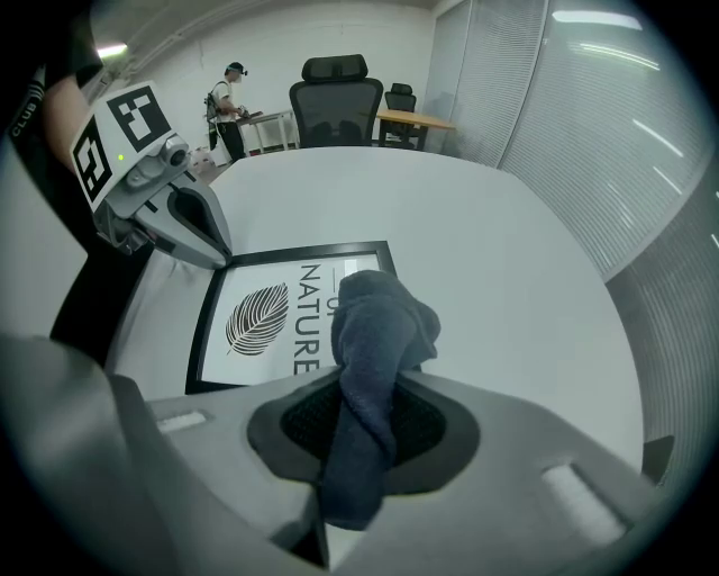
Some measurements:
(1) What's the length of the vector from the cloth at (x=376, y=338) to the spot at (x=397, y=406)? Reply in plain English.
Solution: About 39 mm apart.
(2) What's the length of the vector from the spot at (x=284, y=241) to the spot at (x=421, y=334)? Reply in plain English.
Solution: About 187 mm apart.
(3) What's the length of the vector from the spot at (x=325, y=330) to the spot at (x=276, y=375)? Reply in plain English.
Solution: About 55 mm apart.
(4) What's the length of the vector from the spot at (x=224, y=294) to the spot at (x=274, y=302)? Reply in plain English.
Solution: About 66 mm apart.
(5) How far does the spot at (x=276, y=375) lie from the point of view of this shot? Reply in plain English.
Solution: Estimated at 119 mm.
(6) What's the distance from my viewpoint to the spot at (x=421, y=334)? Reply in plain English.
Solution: Roughly 109 mm.
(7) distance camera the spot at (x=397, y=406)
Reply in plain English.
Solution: Depth: 78 mm.
